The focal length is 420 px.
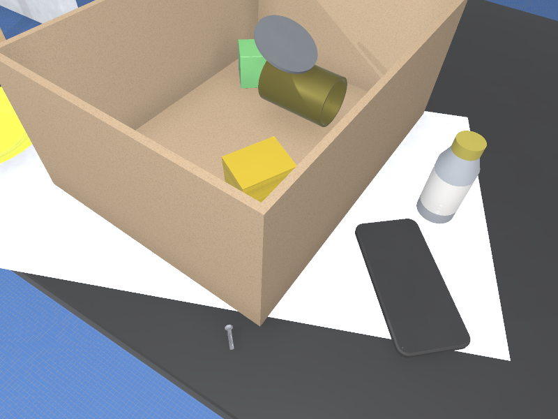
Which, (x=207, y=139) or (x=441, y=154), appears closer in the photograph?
(x=441, y=154)

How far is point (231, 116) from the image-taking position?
23.05 inches

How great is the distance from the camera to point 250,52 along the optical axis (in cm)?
59.6

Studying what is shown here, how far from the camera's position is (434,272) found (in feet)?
1.43

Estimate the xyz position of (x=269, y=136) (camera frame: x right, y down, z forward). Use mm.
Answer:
(-13, -97, 564)

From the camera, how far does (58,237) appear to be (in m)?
0.45

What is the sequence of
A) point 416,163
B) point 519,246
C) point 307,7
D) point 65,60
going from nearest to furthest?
point 65,60, point 519,246, point 416,163, point 307,7

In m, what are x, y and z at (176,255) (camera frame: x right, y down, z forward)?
(-0.099, 0.045, 0.410)

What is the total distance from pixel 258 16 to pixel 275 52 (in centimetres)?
20.0

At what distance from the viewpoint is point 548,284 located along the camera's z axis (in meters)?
0.45

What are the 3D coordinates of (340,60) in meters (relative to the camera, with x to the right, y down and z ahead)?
(0.092, -0.221, 0.631)

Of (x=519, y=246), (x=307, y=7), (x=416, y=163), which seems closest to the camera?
(x=519, y=246)

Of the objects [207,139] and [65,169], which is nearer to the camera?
[65,169]

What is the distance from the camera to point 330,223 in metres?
0.44

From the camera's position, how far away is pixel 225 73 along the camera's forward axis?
0.65 metres

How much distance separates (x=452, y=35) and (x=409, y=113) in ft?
0.34

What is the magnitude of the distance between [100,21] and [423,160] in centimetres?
41.1

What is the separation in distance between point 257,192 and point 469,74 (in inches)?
18.47

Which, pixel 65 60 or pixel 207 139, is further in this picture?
pixel 207 139

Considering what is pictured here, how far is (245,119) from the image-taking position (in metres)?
0.58

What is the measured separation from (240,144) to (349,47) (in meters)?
0.22

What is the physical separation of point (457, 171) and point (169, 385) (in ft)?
3.18

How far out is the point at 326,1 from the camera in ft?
1.92
